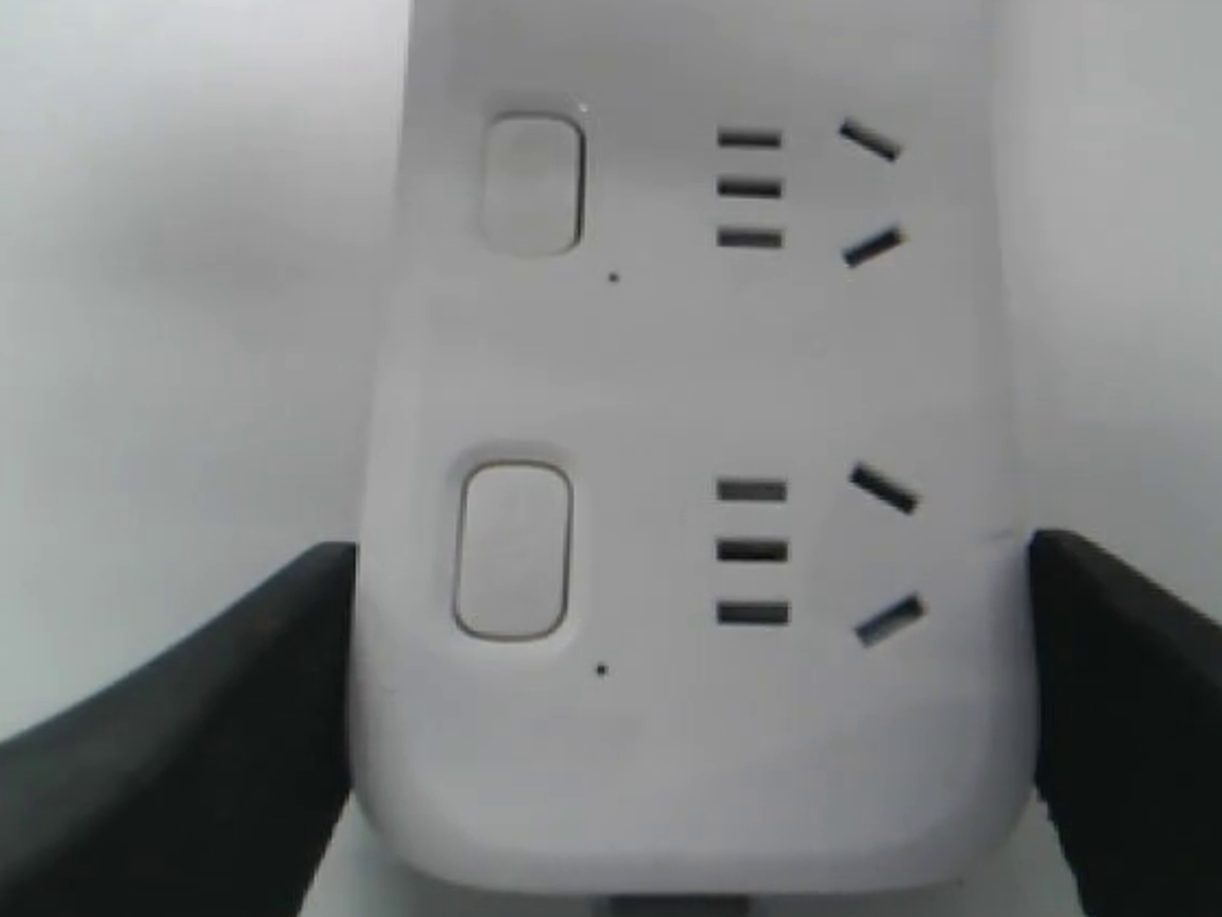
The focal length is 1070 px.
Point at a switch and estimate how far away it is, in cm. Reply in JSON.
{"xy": [516, 529], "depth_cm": 10.6}
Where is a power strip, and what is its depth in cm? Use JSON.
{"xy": [695, 638], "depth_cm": 10.4}
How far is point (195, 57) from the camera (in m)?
0.149
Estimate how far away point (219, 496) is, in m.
0.133
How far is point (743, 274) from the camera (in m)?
0.114
